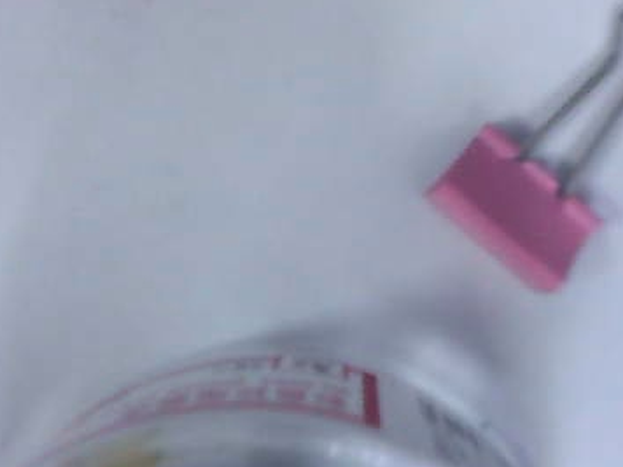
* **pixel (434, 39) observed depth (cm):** 13.1
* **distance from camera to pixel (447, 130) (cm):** 13.2
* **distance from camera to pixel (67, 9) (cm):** 13.4
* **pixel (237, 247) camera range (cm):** 13.6
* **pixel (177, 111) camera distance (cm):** 13.5
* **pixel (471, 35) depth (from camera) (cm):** 13.1
